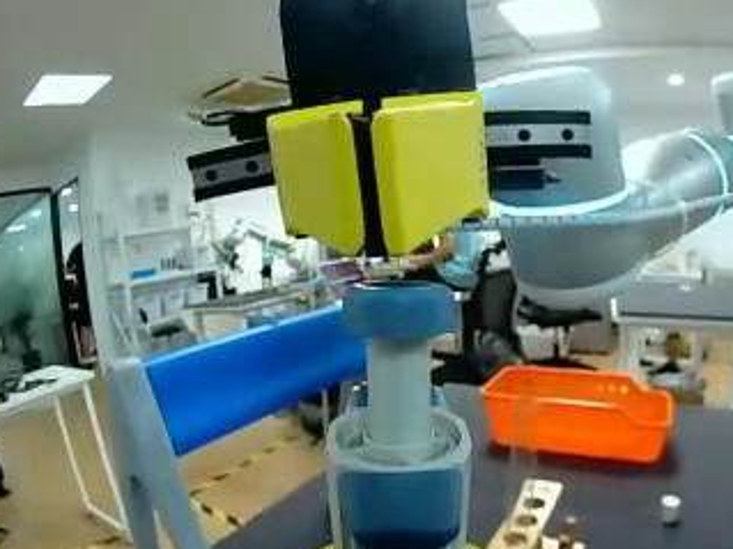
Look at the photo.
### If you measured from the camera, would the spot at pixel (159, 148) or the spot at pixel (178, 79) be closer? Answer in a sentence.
When the spot at pixel (159, 148) and the spot at pixel (178, 79) are compared by distance to the camera, the closer is the spot at pixel (178, 79).

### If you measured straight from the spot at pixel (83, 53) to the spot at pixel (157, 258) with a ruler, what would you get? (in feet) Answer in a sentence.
Between the spot at pixel (83, 53) and the spot at pixel (157, 258), the distance is 8.4 ft.

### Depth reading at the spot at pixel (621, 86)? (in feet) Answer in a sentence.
Measured from the camera, the spot at pixel (621, 86) is 13.3 ft away.

